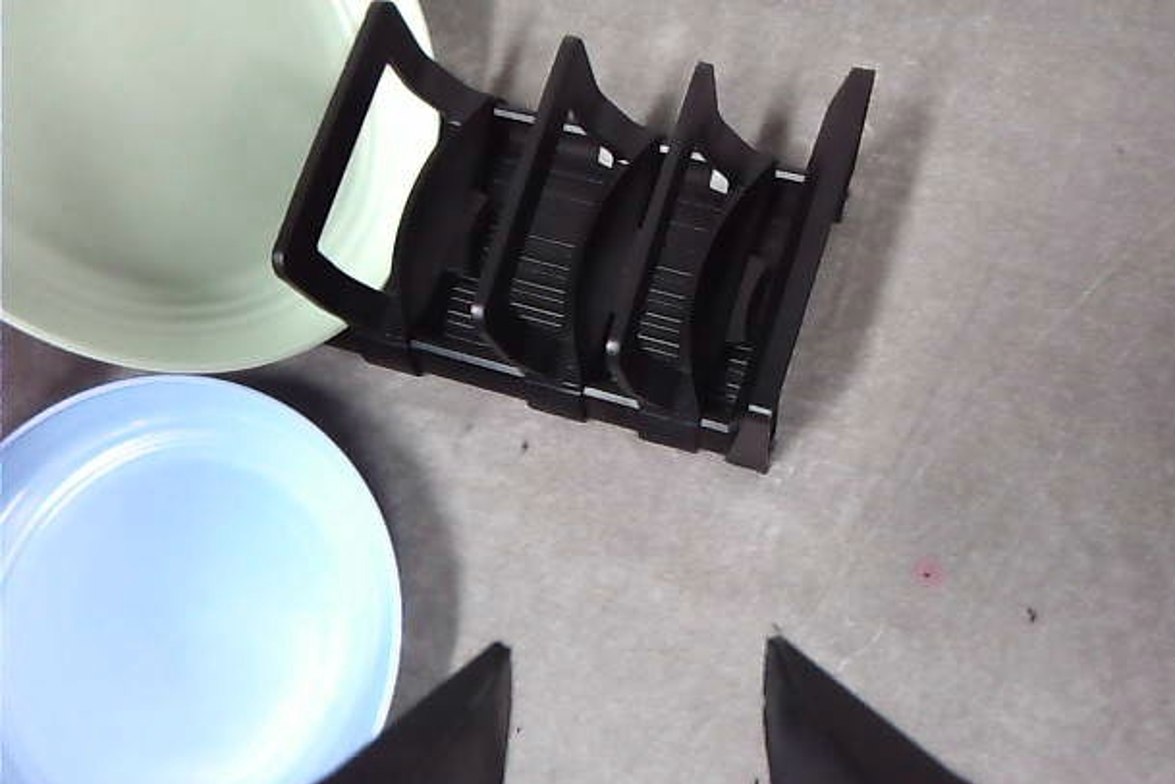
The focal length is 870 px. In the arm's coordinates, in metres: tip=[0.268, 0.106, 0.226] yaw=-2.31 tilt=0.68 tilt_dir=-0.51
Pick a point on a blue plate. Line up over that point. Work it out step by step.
Blue plate: at (199, 593)
Where the gripper would land: (731, 699)
Error right in the image ≈ -0.204 m
Error up in the image ≈ 0.037 m
Image right, in the arm's axes = (cos(yaw), sin(yaw)) = (cos(-2.31), sin(-2.31)) = (-0.674, -0.739)
Image up, in the arm's axes = (-sin(yaw), cos(yaw)) = (0.739, -0.674)
Move = error right · image right + error up · image up = -0.204 · (-0.674, -0.739) + 0.037 · (0.739, -0.674) = (0.165, 0.126) m
Goal = tip + move = (0.268, 0.106) + (0.165, 0.126) = (0.433, 0.232) m
Length of the move = √(0.165² + 0.126²) = 0.208 m
Lined up already (within 0.02 m)? 0.208 ≥ 0.02, so no
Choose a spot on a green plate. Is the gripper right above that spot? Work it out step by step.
Green plate: at (161, 116)
Where the gripper would land: (731, 699)
Error right in the image ≈ -0.197 m
Error up in the image ≈ 0.200 m
Image right, in the arm's axes = (cos(yaw), sin(yaw)) = (cos(-2.31), sin(-2.31)) = (-0.674, -0.739)
Image up, in the arm's axes = (-sin(yaw), cos(yaw)) = (0.739, -0.674)
Move = error right · image right + error up · image up = -0.197 · (-0.674, -0.739) + 0.200 · (0.739, -0.674) = (0.281, 0.011) m
Goal = tip + move = (0.268, 0.106) + (0.281, 0.011) = (0.549, 0.117) m
Length of the move = √(0.281² + 0.011²) = 0.281 m
Lined up (within 0.02 m)? 0.281 ≥ 0.02, so no
